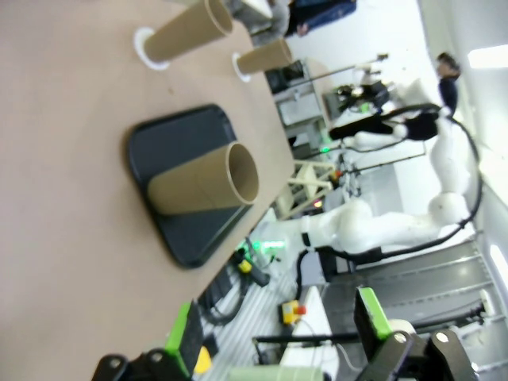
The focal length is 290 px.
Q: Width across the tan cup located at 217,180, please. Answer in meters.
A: 0.071
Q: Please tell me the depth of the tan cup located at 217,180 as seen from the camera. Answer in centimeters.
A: 35.6
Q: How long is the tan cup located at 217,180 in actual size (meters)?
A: 0.168
